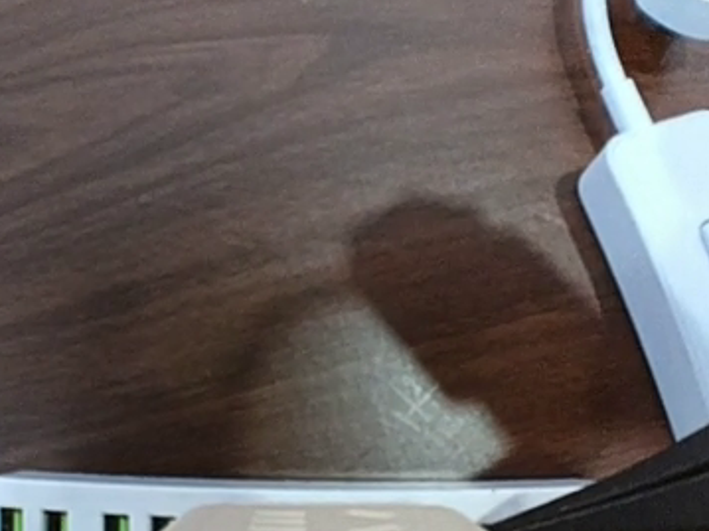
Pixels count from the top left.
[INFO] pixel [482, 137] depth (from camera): 18.8 cm
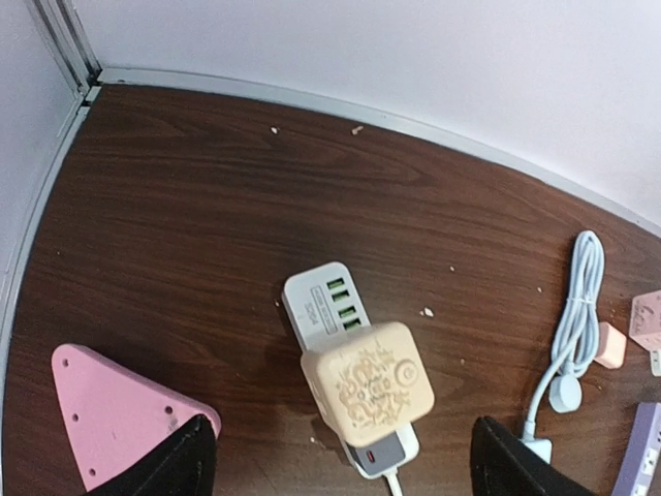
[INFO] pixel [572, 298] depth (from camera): 31.1 cm
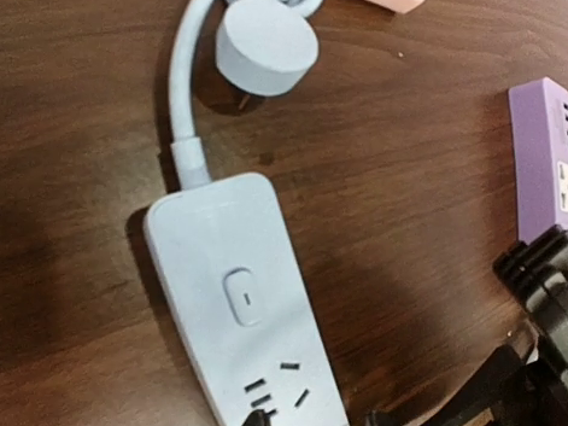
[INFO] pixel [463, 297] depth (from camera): 21.4 cm
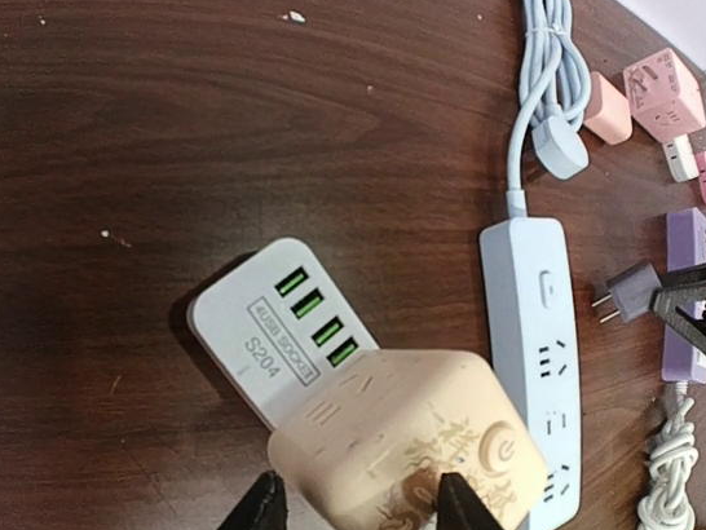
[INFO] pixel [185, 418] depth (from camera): 15.5 cm
